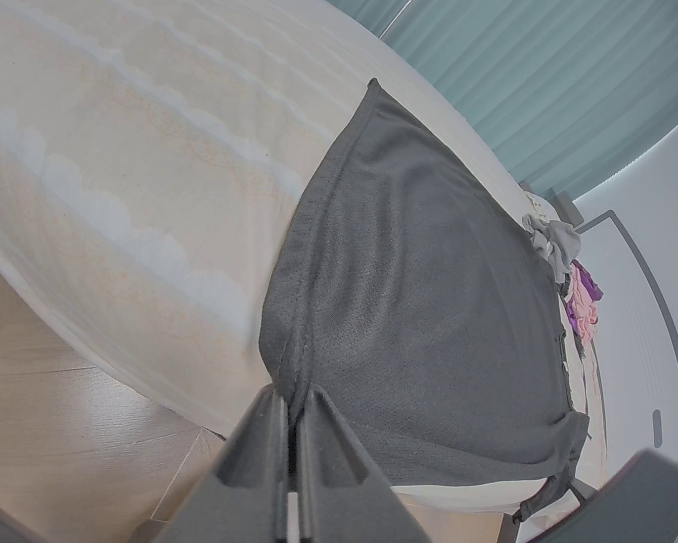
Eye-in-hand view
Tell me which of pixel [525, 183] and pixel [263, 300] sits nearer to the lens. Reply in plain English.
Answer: Pixel [263, 300], by the look of it.
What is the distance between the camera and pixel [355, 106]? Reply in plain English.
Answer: Looks like 25.0 centimeters.
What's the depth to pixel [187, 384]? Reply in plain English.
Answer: That's 10.2 centimeters.
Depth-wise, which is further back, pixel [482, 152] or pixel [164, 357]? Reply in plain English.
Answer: Pixel [482, 152] is further.
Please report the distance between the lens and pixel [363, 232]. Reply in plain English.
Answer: Looks like 15.4 centimeters.
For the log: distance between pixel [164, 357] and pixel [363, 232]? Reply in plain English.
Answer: That's roughly 12.4 centimeters.
